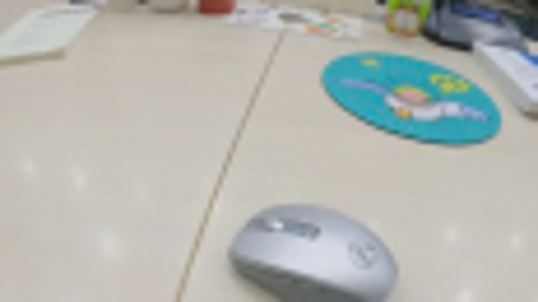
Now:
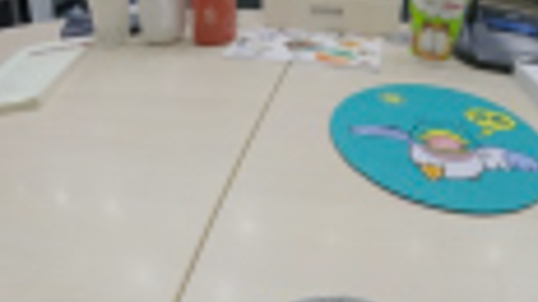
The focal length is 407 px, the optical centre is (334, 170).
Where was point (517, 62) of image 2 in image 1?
[475, 42]
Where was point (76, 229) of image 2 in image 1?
[123, 143]
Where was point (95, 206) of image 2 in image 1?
[137, 127]
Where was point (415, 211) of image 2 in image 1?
[389, 139]
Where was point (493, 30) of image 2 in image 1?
[458, 15]
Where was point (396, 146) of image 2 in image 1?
[374, 94]
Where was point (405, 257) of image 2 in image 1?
[384, 166]
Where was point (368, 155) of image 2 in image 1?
[353, 100]
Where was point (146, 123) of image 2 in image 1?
[169, 70]
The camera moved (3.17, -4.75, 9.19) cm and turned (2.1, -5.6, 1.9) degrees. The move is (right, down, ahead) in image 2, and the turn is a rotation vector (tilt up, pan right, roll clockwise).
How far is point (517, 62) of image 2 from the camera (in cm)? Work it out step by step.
Match in image 1: (475, 42)
Lens distortion: too large to triangulate
Depth ≈ 52.1 cm
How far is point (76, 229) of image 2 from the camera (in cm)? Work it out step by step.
Match in image 1: (123, 143)
Lens distortion: too large to triangulate
Depth ≈ 24.3 cm
